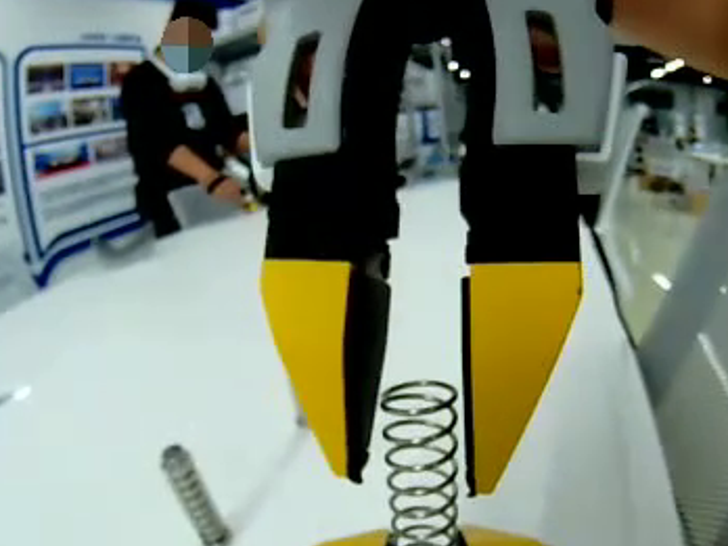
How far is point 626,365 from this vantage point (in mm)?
276

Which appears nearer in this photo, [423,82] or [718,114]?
[423,82]

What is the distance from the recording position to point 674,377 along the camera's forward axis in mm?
242

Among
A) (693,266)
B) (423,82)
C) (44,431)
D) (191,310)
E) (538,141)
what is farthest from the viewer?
(423,82)

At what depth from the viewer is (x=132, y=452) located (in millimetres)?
258

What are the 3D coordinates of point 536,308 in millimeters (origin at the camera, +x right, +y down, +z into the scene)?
(29, 6, 71)

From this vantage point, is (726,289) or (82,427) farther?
(82,427)

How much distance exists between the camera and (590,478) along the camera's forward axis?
0.602ft

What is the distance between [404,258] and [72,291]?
0.711 metres

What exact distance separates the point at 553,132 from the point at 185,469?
0.180 m

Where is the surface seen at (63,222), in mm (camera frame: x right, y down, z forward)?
(-1581, -306, 1942)

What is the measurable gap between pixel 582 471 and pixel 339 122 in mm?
202

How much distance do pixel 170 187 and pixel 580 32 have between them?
1.544m

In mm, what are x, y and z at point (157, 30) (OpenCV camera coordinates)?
(-1401, -1636, 2418)

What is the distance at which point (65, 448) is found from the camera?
26.7 centimetres

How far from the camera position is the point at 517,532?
0.535 feet

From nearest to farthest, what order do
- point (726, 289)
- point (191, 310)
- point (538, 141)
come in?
point (538, 141) < point (726, 289) < point (191, 310)

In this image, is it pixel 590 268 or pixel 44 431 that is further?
pixel 590 268

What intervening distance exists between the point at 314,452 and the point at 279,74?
21.0 cm

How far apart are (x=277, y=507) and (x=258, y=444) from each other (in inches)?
2.34

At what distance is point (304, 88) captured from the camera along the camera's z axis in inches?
3.80

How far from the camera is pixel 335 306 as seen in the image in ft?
0.270

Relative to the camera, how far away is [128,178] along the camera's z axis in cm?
234.9
